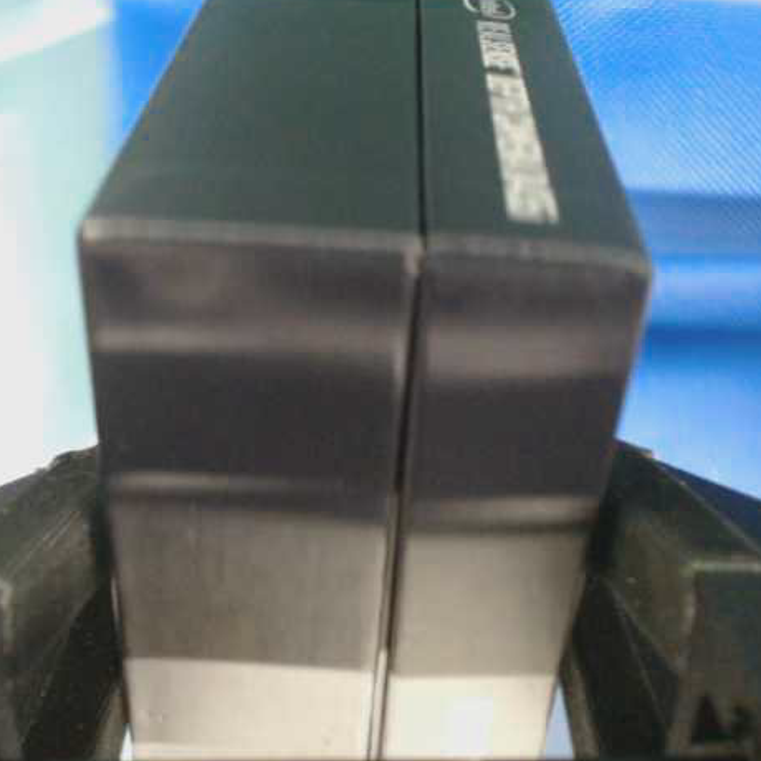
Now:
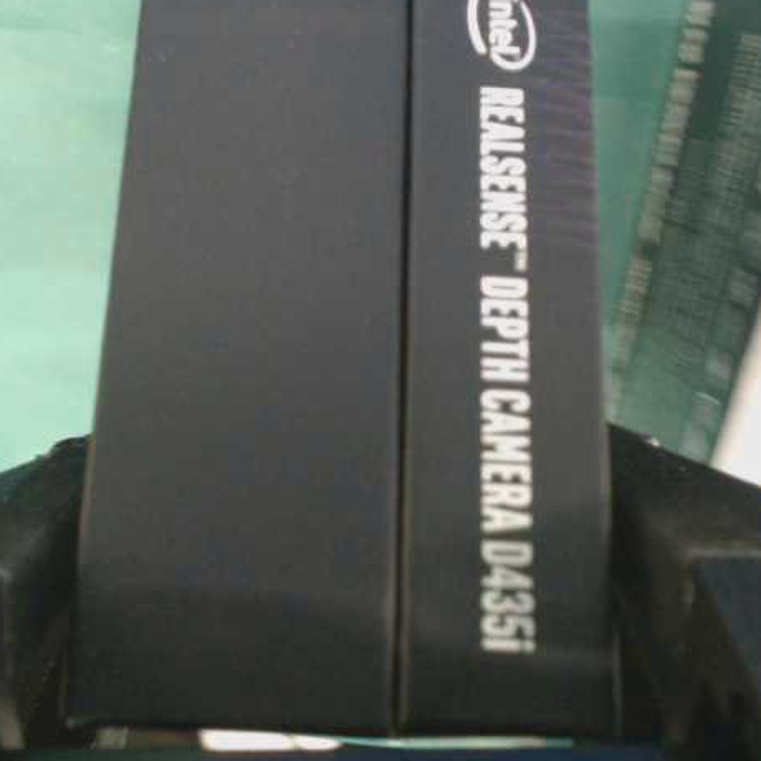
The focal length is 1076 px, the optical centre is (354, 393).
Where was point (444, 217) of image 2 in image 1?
out of view
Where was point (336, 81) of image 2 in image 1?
out of view
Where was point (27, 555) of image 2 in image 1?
on the gripper
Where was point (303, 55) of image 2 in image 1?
out of view
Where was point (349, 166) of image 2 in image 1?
out of view
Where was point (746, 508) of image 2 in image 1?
on the gripper
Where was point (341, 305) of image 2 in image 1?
out of view
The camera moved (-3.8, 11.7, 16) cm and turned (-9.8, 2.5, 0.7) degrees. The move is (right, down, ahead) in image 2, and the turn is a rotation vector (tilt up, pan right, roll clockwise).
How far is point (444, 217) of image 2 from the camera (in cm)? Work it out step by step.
Same point in image 1: out of view, so can't triangulate
Depth by eye: about 11.6 cm
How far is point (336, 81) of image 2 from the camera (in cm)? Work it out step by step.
Same point in image 1: out of view, so can't triangulate
Depth by eye: about 12.1 cm
